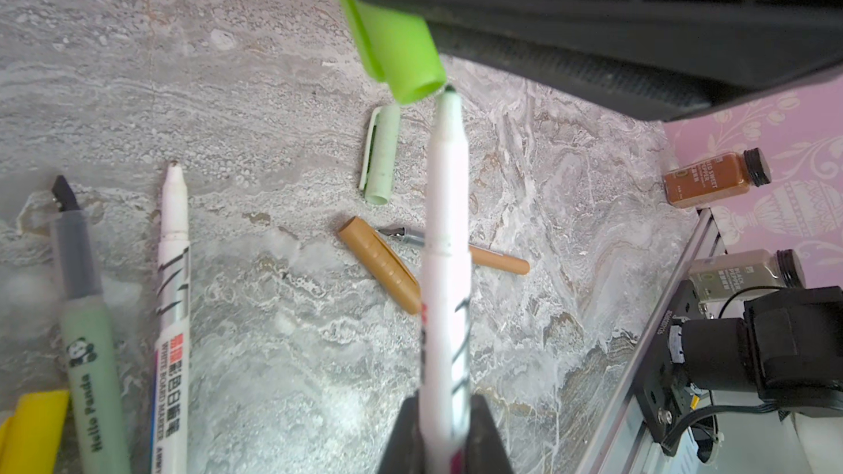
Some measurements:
[request] If you sort the tan pen at <484, 256> and the brown spice bottle at <718, 177> by negative x ascending, which is at index 0, the brown spice bottle at <718, 177> or the tan pen at <484, 256>?
[reply] the brown spice bottle
[request] Someone meant to say 'the left one' of the tan pen at <484, 256> and the brown spice bottle at <718, 177>, as the camera sees them, but said 'the right one' by mistake. Which did they intend, the brown spice bottle at <718, 177> or the tan pen at <484, 256>?
[reply] the tan pen
[request] Picture a shutter sliding down over the image from the top. Which gets covered first: the tan pen at <484, 256> or the lime green pen cap at <392, 35>?
[reply] the lime green pen cap
